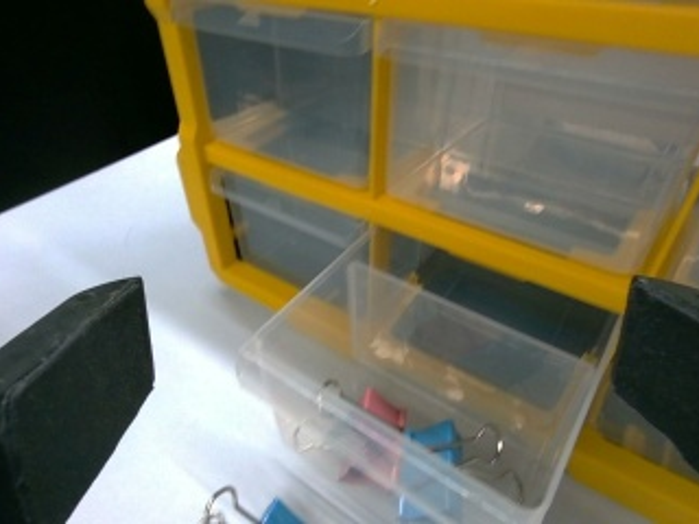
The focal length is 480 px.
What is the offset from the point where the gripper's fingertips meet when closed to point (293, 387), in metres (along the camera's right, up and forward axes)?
(-0.026, -0.039, 0.060)

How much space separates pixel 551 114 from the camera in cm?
17.0

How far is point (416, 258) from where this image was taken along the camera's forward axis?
247mm

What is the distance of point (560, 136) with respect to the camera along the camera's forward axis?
0.173 meters

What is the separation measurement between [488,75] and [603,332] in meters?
0.118

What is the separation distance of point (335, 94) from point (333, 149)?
0.028 m

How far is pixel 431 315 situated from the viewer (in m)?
0.217

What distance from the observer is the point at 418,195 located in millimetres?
224

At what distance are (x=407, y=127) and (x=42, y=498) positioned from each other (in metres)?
0.185

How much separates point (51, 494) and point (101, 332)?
23mm

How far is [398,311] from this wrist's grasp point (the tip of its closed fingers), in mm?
119

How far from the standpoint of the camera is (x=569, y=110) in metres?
0.165

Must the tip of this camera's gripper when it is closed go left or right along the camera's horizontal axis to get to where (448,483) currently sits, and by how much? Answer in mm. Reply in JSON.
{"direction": "right", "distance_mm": 24}

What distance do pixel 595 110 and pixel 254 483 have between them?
22.9 centimetres

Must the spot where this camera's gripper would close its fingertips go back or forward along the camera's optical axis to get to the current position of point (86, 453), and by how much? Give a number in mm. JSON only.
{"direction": "back", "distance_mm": 44}

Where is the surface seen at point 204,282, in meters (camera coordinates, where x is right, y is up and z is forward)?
(-0.114, -0.016, 0.369)

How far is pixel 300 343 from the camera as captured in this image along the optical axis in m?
0.214

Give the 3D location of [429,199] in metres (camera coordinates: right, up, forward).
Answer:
(0.037, 0.029, 0.222)

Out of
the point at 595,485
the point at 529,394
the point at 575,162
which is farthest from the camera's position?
the point at 595,485

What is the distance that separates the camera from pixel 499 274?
229mm

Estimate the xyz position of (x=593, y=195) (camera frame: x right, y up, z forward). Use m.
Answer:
(0.090, 0.025, 0.177)

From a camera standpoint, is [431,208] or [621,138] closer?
[621,138]

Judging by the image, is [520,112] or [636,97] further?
[520,112]

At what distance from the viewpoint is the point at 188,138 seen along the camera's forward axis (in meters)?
0.285

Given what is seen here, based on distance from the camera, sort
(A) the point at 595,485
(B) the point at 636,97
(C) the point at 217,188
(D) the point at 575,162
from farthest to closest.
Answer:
(C) the point at 217,188
(A) the point at 595,485
(D) the point at 575,162
(B) the point at 636,97

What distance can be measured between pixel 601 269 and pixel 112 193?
454 mm
